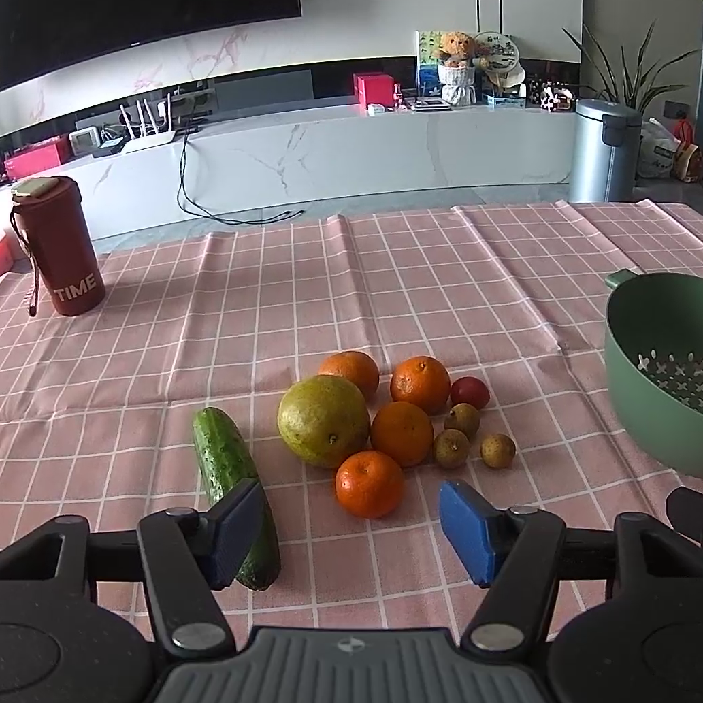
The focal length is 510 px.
Which of the large green-yellow citrus and the dark red tumbler is at the greater distance from the camera? the dark red tumbler
In terms of distance to the camera, which is greater: the cucumber or the small red tomato? the small red tomato
need width of the large green-yellow citrus 6.1 centimeters
Estimate how far from the lens the pink checked tablecloth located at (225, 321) is. 51.6 centimeters
